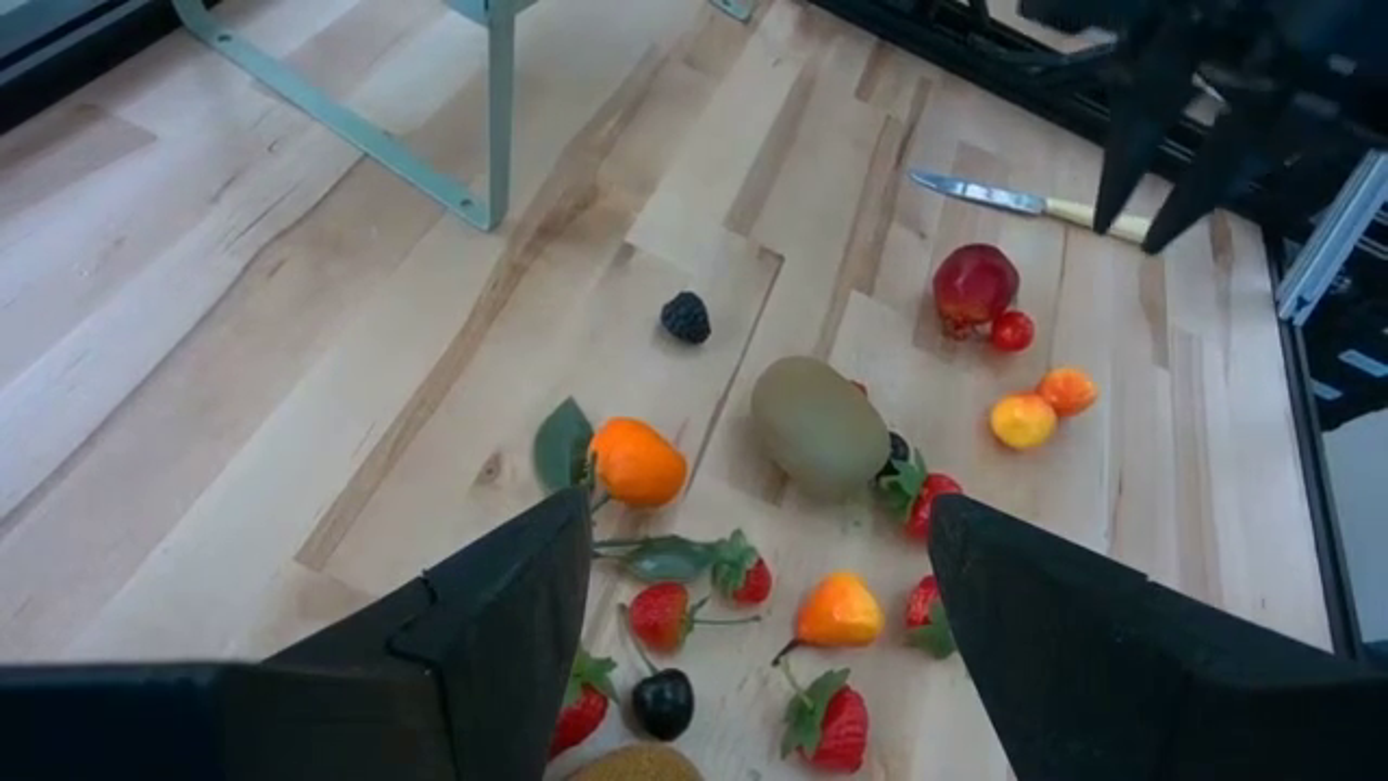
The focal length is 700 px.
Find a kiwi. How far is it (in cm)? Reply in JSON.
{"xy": [816, 421], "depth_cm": 31.9}
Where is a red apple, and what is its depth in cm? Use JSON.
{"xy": [977, 274], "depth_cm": 40.2}
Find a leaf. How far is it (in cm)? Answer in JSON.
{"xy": [567, 430], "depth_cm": 32.1}
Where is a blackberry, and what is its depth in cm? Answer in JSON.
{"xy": [682, 313], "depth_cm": 35.7}
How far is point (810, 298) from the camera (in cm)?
40.8
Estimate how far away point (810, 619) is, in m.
0.298
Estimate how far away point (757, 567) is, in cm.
30.2
